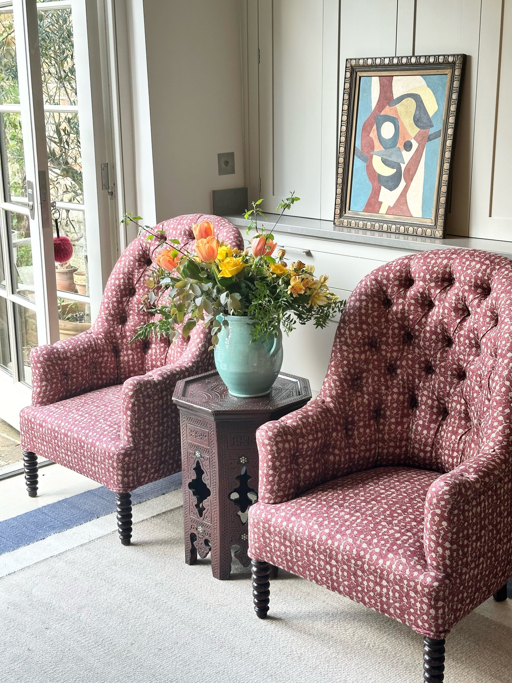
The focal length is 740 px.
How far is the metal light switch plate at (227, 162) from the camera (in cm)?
342.8
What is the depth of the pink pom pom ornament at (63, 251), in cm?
327.5
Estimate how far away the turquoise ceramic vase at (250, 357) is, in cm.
223.6
